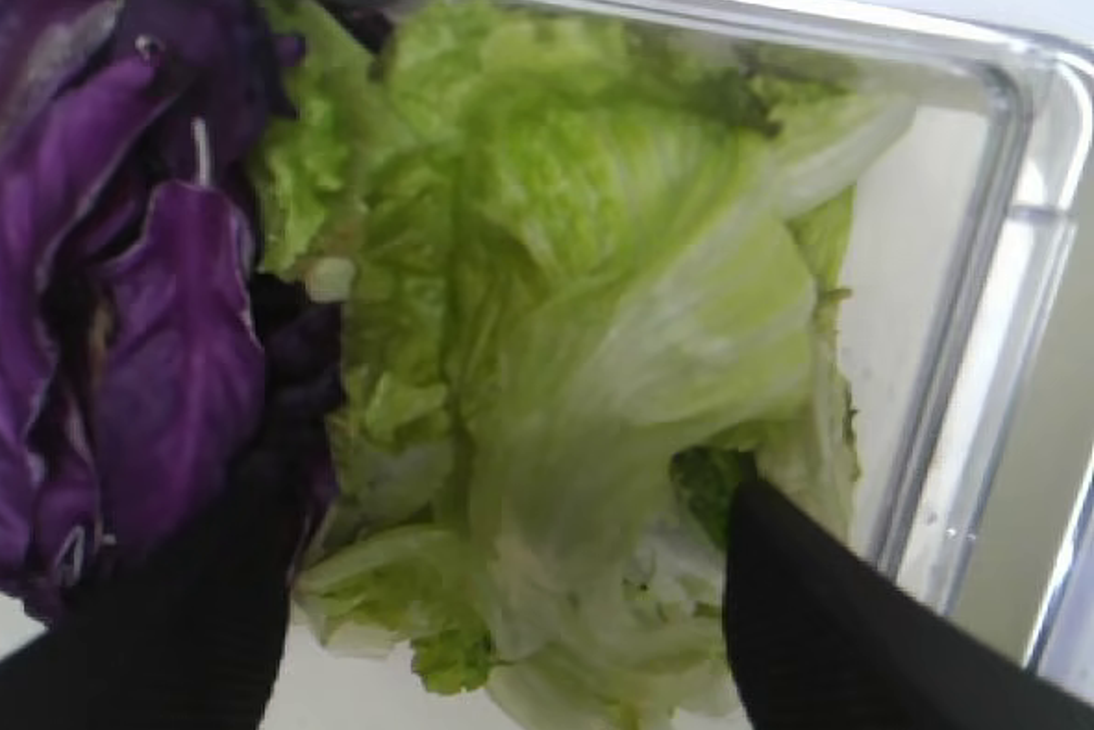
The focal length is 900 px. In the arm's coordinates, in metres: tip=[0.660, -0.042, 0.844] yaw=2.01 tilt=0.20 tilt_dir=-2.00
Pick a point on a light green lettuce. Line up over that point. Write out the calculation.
Light green lettuce: pixel (595, 258)
Going straight down, the gripper lands at: (515, 516)
Offset right in the picture ≈ 0.010 m
Offset up in the picture ≈ 0.037 m
Picture right, in the arm's axes = (cos(yaw), sin(yaw)) = (cos(2.01), sin(2.01)) = (-0.425, 0.905)
Picture up, in the arm's axes = (-sin(yaw), cos(yaw)) = (-0.905, -0.425)
Move = offset right × picture right + offset up × picture up = 0.010 × (-0.425, 0.905) + 0.037 × (-0.905, -0.425) = (-0.038, -0.007) m
Goal = tip + move = (0.660, -0.042) + (-0.038, -0.007) = (0.622, -0.049) m
Length of the move = √((-0.038)² + (-0.007)²) = 0.039 m
Lined up before moving (within 0.02 m)? 0.039 ≥ 0.02, so no
